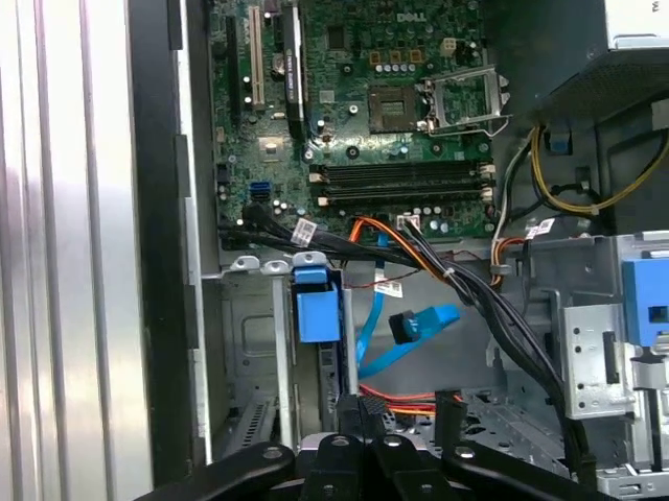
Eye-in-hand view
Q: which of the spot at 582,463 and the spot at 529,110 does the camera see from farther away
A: The spot at 529,110.
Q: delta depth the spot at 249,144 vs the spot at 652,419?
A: Estimated 13.6 cm.
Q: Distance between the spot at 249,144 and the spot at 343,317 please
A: I'd say 19.9 cm.
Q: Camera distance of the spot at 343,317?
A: Somewhere near 23.3 cm.
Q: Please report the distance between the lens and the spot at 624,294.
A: It's about 22.3 cm away.
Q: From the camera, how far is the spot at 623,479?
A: I'd estimate 21.7 cm.
